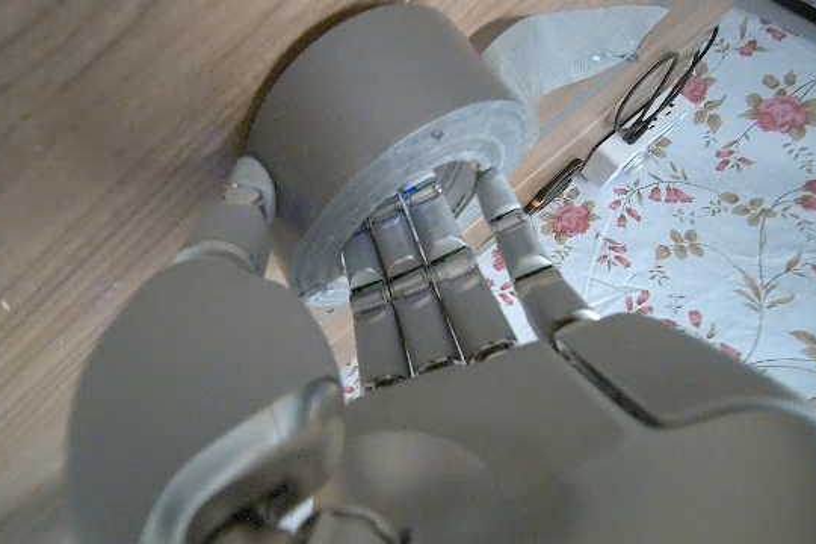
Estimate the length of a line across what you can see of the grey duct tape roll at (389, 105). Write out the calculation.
Real span ≈ 9.0 cm
Edge pixels: (278, 210), (478, 57)
Apparent span = √((478 − 278)² + (210 − 57)²) = 252 px
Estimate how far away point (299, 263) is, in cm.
12.3
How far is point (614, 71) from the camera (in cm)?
31.7
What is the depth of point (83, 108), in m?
0.098
